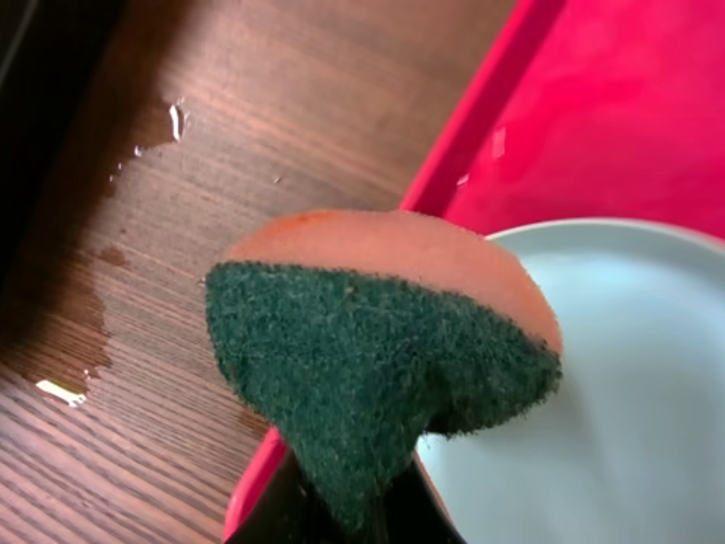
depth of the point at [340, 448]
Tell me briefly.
The distance between the lens and the point at [340, 448] is 69 mm.

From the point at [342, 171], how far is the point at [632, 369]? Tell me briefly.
The 3D distance between the point at [342, 171] and the point at [632, 369] comes to 122 mm.

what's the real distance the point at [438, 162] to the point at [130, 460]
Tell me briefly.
The distance of the point at [438, 162] from the point at [130, 460] is about 160 mm.

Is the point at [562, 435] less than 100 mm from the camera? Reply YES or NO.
NO

